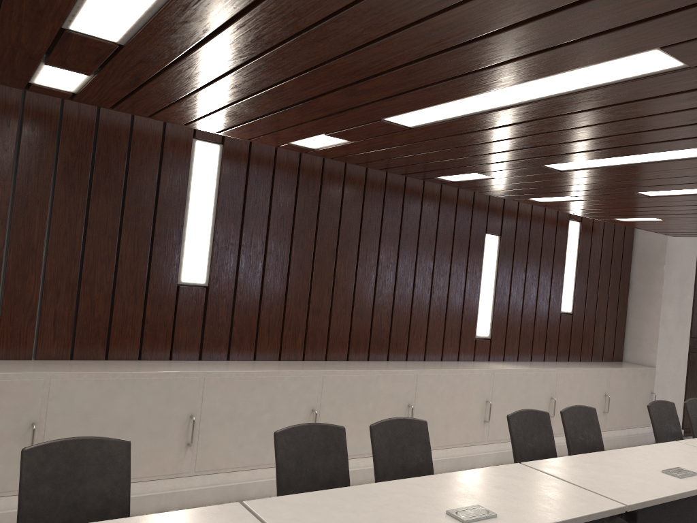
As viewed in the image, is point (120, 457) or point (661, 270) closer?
point (120, 457)

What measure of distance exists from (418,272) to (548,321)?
1988mm

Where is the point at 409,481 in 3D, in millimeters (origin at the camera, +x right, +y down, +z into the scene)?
(261, 941, 2584)

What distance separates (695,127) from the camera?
274cm

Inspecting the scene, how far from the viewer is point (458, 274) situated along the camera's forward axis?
5.89 meters

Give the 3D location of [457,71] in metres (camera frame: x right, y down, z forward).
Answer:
(0.42, -0.74, 2.34)

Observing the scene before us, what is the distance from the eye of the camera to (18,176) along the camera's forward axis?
12.3 feet

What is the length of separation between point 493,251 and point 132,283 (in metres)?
3.59

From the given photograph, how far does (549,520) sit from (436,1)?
6.23 feet

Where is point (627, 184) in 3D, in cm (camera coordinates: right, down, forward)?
(197, -54, 426)

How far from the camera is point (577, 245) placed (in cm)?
695

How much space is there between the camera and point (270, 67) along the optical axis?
2511 millimetres

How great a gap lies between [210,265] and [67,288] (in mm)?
990

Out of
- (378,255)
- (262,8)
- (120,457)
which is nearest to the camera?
(262,8)

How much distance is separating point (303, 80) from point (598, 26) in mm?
1256

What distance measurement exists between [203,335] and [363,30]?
2.99 m

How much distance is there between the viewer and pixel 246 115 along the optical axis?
3368 mm

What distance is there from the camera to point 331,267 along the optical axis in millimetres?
5057

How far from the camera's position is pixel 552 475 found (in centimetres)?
289

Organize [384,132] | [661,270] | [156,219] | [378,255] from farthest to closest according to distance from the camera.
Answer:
[661,270] → [378,255] → [156,219] → [384,132]

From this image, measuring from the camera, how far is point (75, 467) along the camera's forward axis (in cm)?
220

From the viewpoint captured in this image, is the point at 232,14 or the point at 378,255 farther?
the point at 378,255
